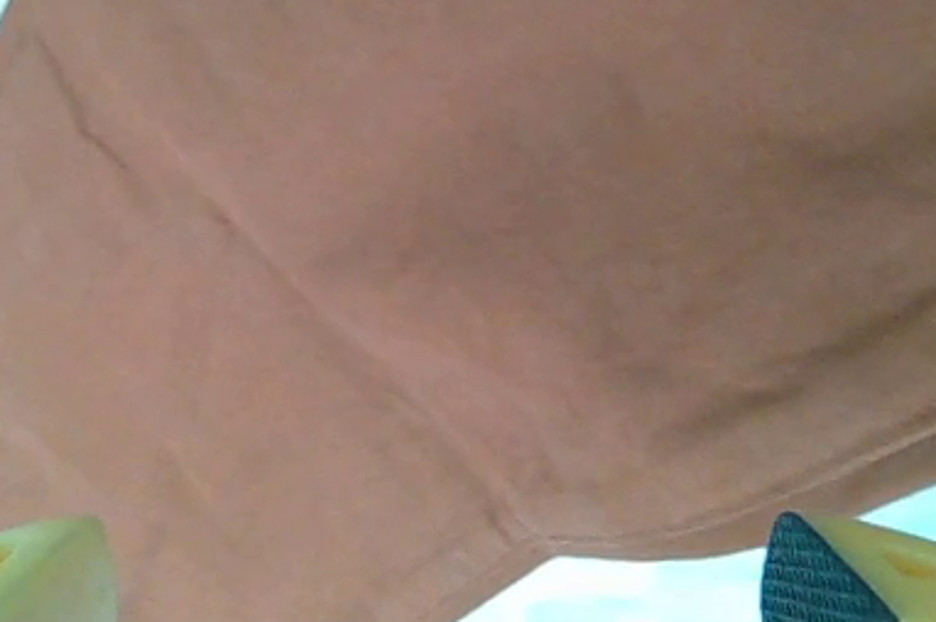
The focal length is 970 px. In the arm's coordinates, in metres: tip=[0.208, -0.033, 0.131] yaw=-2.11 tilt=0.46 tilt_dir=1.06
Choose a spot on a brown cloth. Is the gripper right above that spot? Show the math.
Brown cloth: at (599, 89)
Going straight down, the gripper lands at: (712, 126)
Gap right in the image ≈ -0.024 m
Gap up in the image ≈ 0.004 m
Image right, in the arm's axes = (cos(yaw), sin(yaw)) = (cos(-2.11), sin(-2.11)) = (-0.513, -0.858)
Image up, in the arm's axes = (-sin(yaw), cos(yaw)) = (0.858, -0.513)
Move = gap right * image right + gap up * image up = -0.024 * (-0.513, -0.858) + 0.004 * (0.858, -0.513) = (0.016, 0.019) m
Target = tip + move = (0.208, -0.033) + (0.016, 0.019) = (0.224, -0.014) m
Length of the move = sqrt(0.016^2 + 0.019^2) = 0.025 m
Lined up (within 0.02 m)? 0.025 >= 0.02, so no
